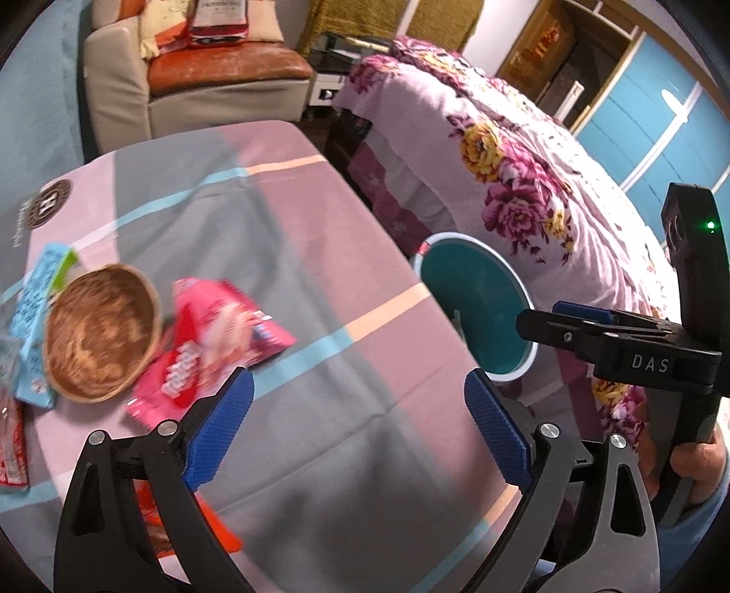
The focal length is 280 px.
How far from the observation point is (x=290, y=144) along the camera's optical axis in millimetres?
324

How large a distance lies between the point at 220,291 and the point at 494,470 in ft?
0.863

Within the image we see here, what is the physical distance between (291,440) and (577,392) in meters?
0.511

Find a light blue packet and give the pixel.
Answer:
[39,301]

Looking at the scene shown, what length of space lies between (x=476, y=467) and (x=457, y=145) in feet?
1.742

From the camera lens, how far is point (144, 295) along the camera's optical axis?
0.156 m

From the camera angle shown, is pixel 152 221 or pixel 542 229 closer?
pixel 152 221

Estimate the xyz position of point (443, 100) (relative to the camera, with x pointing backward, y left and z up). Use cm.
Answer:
(-47.6, -18.7, 42.6)

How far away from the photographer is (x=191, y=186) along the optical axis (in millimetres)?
239

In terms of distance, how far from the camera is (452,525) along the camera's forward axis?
0.158m

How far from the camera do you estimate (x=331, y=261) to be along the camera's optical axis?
24.5 cm

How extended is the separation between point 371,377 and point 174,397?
0.139 meters

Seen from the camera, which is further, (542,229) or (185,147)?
(542,229)

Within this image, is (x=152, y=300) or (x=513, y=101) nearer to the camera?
(x=152, y=300)

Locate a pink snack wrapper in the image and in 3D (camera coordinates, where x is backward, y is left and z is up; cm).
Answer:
(205, 347), at (-14.5, 8.8, -2.9)

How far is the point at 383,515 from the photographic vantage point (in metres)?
0.153

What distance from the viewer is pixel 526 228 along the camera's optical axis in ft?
1.355

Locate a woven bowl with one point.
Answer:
[103, 340]

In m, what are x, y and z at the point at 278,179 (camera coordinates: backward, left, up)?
(-0.279, 0.086, 0.129)

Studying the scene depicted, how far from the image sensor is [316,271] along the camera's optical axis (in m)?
0.235
